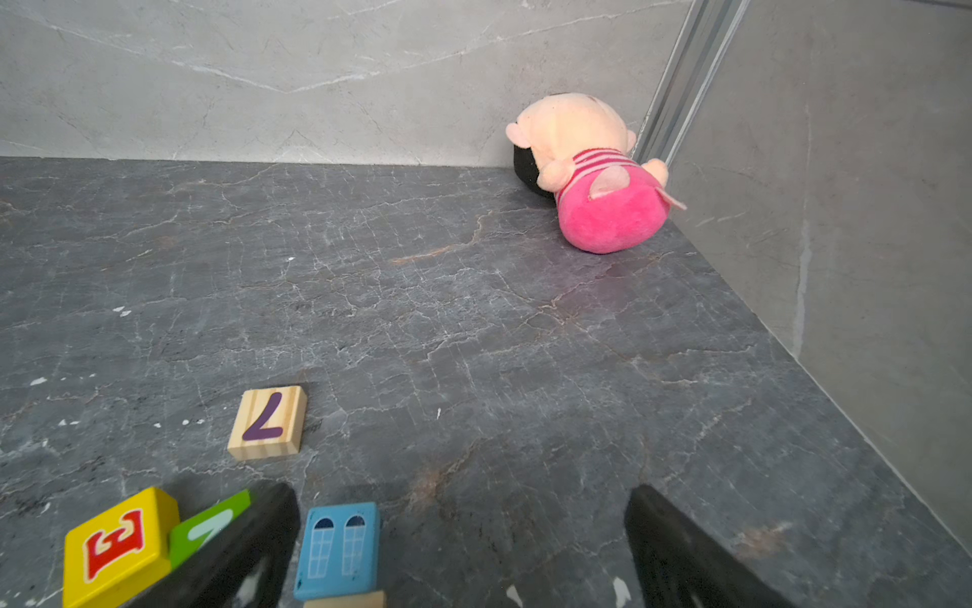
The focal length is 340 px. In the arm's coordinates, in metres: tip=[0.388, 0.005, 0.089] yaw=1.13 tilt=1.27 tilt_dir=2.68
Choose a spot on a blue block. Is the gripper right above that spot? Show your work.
Blue block: at (339, 552)
Going straight down, the gripper lands at: (455, 567)
Gap right in the image ≈ -0.048 m
Gap up in the image ≈ 0.001 m
Image right, in the arm's axes = (cos(yaw), sin(yaw)) = (cos(1.13), sin(1.13)) = (0.427, 0.904)
Image up, in the arm's axes = (-sin(yaw), cos(yaw)) = (-0.904, 0.427)
Move = gap right × image right + gap up × image up = -0.048 × (0.427, 0.904) + 0.001 × (-0.904, 0.427) = (-0.021, -0.043) m
Goal = tip + move = (0.388, 0.005) + (-0.021, -0.043) = (0.367, -0.038) m
Distance to move = √((-0.021)² + (-0.043)²) = 0.048 m
Lined up (within 0.02 m)? 0.048 ≥ 0.02, so no
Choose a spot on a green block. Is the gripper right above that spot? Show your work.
Green block: at (190, 535)
Going straight down, the gripper lands at: (455, 567)
Gap right in the image ≈ -0.111 m
Gap up in the image ≈ 0.005 m
Image right, in the arm's axes = (cos(yaw), sin(yaw)) = (cos(1.13), sin(1.13)) = (0.427, 0.904)
Image up, in the arm's axes = (-sin(yaw), cos(yaw)) = (-0.904, 0.427)
Move = gap right × image right + gap up × image up = -0.111 × (0.427, 0.904) + 0.005 × (-0.904, 0.427) = (-0.052, -0.098) m
Goal = tip + move = (0.388, 0.005) + (-0.052, -0.098) = (0.336, -0.093) m
Distance to move = √((-0.052)² + (-0.098)²) = 0.111 m
Lined up (within 0.02 m)? 0.111 ≥ 0.02, so no
